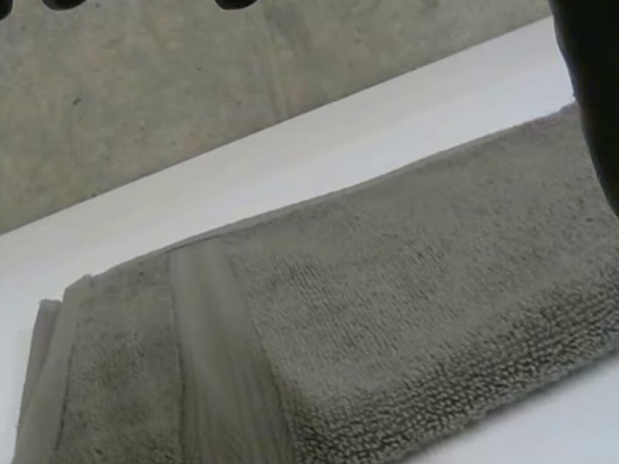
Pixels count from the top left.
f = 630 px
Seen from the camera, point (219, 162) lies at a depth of 61 cm.
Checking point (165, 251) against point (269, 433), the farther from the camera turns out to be point (165, 251).
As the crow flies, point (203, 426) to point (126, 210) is 36 cm.
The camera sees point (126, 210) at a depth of 56 cm.
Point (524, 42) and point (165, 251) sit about 53 cm from each other.
